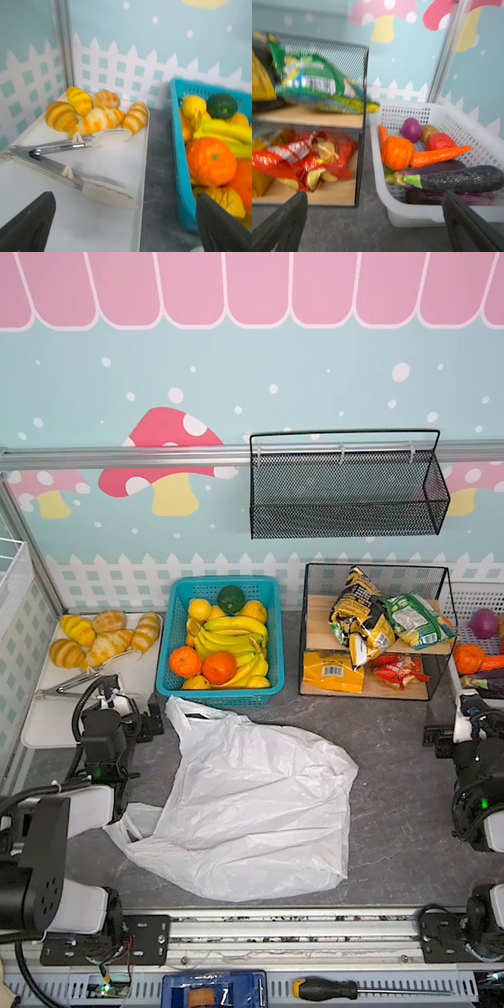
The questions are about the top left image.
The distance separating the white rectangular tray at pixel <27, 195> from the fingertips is 0.22 metres.
